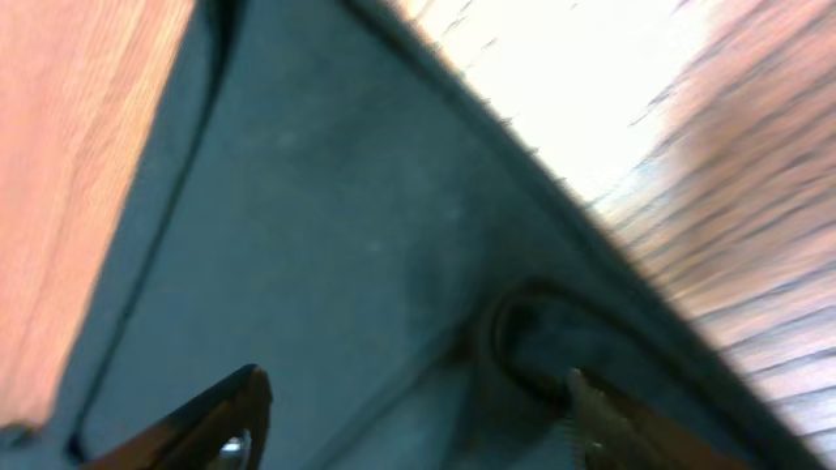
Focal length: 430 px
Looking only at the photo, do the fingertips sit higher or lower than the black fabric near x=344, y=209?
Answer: Lower
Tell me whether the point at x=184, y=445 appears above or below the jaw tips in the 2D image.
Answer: Below
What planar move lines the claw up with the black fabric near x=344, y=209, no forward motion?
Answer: Left: 26 millimeters; up: 15 millimeters
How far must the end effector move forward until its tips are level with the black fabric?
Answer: 71 millimeters
